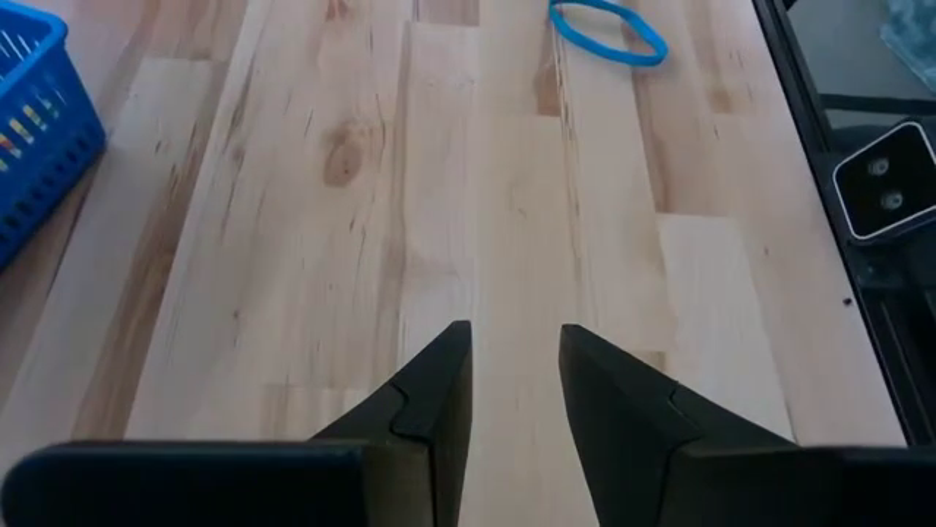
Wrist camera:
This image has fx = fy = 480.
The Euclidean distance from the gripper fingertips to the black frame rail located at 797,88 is 281 mm.
